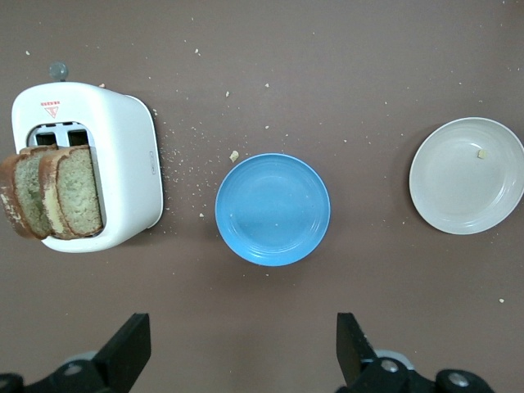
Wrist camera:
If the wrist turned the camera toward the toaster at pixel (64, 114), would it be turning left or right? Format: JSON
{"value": "left"}
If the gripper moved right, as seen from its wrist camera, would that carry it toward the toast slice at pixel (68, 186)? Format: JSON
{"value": "no"}
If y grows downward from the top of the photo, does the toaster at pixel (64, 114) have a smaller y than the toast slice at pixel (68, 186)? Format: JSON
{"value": "yes"}
